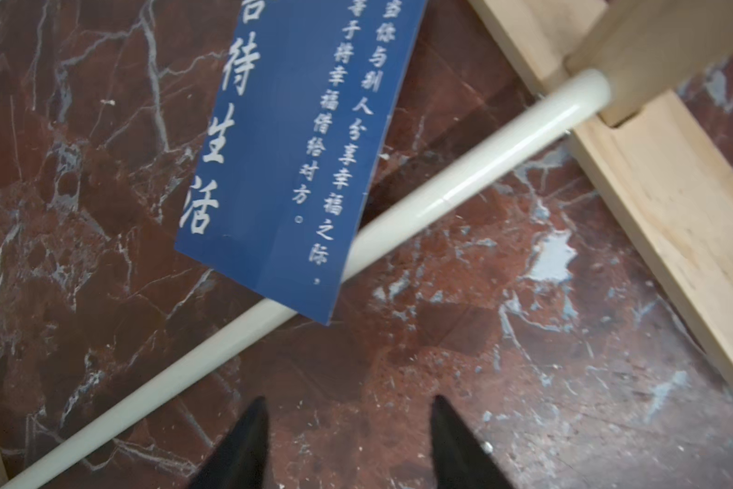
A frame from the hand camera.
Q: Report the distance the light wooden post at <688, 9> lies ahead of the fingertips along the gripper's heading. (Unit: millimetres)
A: Around 13 mm forward.
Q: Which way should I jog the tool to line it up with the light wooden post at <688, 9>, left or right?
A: Should be right.
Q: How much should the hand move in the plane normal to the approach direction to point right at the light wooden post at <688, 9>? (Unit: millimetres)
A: Move the gripper 69 mm to the right and 98 mm up.
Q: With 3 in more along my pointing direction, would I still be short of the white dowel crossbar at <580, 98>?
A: No
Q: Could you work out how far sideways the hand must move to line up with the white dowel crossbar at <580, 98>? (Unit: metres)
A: About 0.075 m to the right.
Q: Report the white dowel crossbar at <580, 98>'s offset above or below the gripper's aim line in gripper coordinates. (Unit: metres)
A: Go 0.079 m up.
